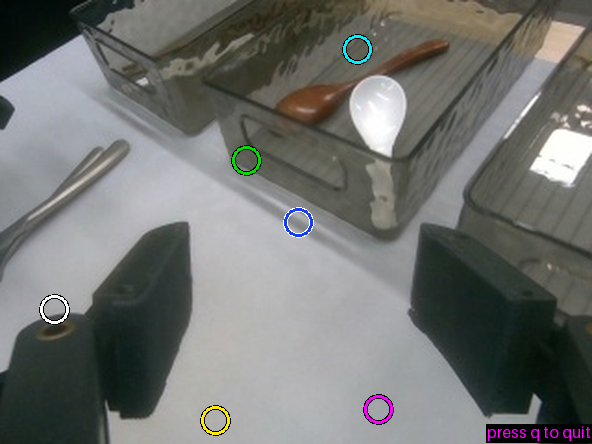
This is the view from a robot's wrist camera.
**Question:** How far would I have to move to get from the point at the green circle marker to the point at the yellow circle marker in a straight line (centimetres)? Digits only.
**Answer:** 18.0

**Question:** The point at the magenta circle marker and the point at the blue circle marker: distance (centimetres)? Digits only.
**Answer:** 12.7

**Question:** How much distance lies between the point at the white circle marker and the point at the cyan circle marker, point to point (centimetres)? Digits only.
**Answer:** 34.7

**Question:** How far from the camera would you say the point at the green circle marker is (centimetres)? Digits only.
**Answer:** 30.5

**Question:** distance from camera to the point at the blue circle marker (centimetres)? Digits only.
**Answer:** 28.3

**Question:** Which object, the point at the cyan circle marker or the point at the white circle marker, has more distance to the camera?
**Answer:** point at the cyan circle marker

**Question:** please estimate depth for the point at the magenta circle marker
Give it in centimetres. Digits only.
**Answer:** 20.9

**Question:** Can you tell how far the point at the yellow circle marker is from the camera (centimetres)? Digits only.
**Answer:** 21.2

